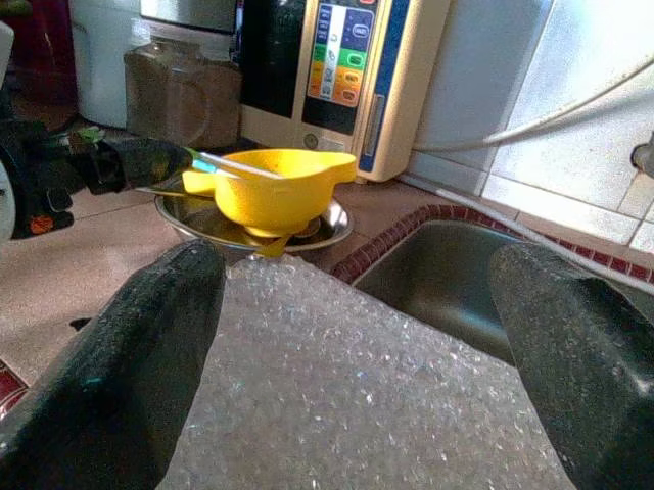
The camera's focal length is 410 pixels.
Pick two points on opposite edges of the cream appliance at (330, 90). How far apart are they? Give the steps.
Real span ~ 22.9 cm
Endpoints: (243, 90), (426, 90)
Apparent span = 426 - 243 = 183 px
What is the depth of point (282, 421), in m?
0.166
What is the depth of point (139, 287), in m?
0.069
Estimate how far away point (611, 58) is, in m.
0.468
